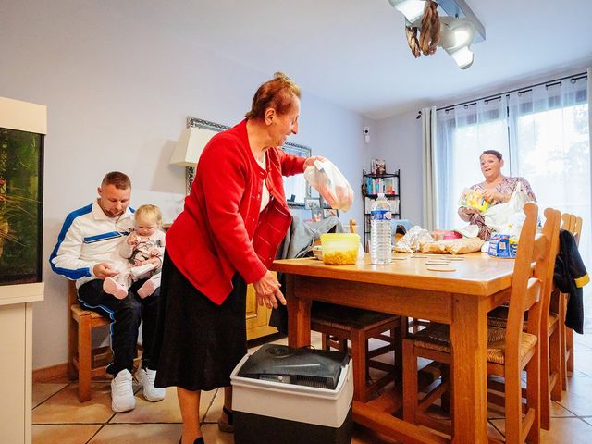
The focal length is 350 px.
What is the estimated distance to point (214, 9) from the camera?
252cm

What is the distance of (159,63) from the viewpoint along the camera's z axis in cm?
272

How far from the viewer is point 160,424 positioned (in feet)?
5.27

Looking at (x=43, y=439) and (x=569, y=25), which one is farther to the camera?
(x=569, y=25)

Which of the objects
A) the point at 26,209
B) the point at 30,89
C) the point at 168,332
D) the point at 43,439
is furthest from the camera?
the point at 30,89

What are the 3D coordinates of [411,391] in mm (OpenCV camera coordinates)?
(447, 659, 1371)

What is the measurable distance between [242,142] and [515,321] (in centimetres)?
105

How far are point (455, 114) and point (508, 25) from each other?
154 cm

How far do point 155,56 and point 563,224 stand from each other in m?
2.94

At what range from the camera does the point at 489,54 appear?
327cm

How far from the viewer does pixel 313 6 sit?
8.24ft

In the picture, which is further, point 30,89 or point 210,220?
point 30,89

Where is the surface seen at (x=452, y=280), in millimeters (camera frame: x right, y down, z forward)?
(429, 161, 967)

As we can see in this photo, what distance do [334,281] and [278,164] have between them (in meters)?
0.51

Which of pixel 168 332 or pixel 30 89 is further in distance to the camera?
pixel 30 89

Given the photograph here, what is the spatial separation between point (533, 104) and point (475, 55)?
0.99m

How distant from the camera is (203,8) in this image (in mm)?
2502

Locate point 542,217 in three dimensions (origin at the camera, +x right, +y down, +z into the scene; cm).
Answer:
(246, -4, 353)

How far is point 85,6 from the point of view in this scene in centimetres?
235

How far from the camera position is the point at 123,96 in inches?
99.3

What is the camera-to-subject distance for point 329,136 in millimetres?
4344

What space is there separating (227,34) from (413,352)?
106 inches

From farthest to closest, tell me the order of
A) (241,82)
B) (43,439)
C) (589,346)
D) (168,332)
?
(241,82) > (589,346) > (43,439) > (168,332)
